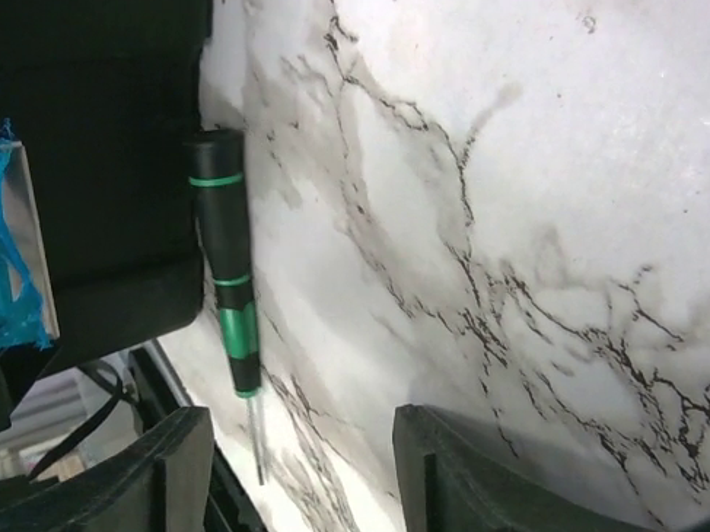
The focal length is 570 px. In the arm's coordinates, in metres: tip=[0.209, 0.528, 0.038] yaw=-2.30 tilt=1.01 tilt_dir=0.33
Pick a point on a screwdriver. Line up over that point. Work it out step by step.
Screwdriver: at (216, 150)
Where the gripper would land: (378, 389)
Error right in the image ≈ -0.064 m
Error up in the image ≈ 0.060 m
Image right, in the arm's axes = (cos(yaw), sin(yaw)) = (cos(-2.30), sin(-2.30)) = (-0.666, -0.746)
Image up, in the arm's axes = (-sin(yaw), cos(yaw)) = (0.746, -0.666)
Move = error right · image right + error up · image up = -0.064 · (-0.666, -0.746) + 0.060 · (0.746, -0.666) = (0.087, 0.008) m
New position = tip + move = (0.209, 0.528) + (0.087, 0.008) = (0.296, 0.536) m
Distance to move = √(0.087² + 0.008²) = 0.087 m
Lined up to begin with (within 0.02 m)? 0.087 ≥ 0.02, so no
